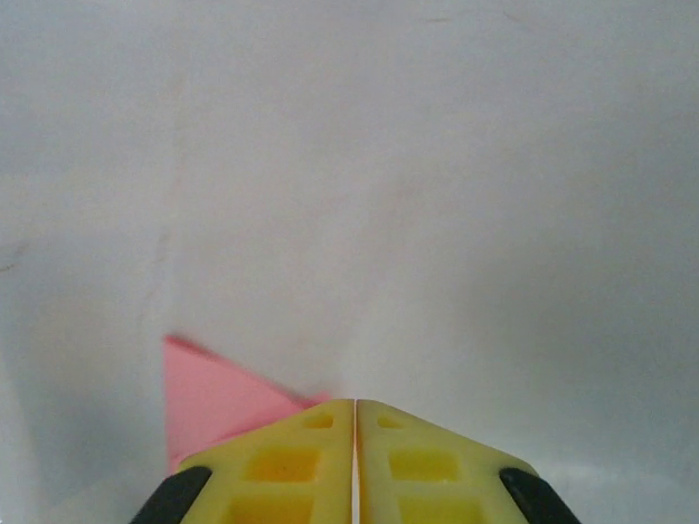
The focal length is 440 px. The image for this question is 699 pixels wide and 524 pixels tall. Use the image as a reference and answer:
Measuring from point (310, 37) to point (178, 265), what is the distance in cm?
10.0

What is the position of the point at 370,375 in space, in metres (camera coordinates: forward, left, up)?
(0.133, -0.006, -0.034)

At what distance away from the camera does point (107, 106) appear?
0.179 metres

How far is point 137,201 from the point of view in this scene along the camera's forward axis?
0.181m

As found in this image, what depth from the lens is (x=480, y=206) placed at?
4.12 inches

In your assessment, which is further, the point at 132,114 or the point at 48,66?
the point at 48,66

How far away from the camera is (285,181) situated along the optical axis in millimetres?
136

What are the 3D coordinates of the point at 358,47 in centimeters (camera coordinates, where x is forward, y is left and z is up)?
(11.4, -0.2, 5.6)

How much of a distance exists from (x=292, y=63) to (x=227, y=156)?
0.039m

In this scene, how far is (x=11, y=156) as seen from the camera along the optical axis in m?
0.237

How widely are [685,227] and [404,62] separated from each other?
71mm

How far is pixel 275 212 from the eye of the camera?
14.0 centimetres

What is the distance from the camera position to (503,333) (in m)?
0.108

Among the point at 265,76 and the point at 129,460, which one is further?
the point at 129,460

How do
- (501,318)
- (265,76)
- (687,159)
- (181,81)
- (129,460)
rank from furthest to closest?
(129,460), (181,81), (265,76), (501,318), (687,159)

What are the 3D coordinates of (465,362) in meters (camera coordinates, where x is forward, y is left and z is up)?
(0.115, -0.030, -0.026)

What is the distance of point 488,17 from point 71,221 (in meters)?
0.209

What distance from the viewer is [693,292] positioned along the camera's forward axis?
0.280ft

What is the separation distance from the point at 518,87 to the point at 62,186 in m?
0.213

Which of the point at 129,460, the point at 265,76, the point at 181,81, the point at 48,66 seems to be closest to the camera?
the point at 265,76

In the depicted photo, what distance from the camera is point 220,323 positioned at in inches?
6.55

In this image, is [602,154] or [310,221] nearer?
[602,154]
